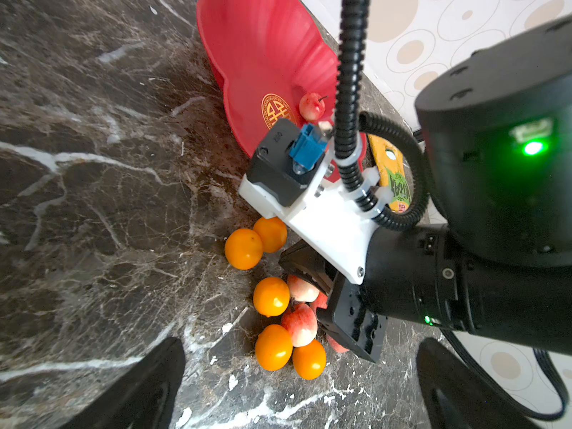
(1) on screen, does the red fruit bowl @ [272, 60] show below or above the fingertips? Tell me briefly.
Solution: In the frame, the red fruit bowl @ [272, 60] is above the fingertips.
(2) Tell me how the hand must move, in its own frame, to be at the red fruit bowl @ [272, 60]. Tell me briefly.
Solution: 1.3 inches to the left, 4.5 inches up and 11.8 inches forward to get there.
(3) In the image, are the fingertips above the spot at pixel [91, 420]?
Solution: Yes.
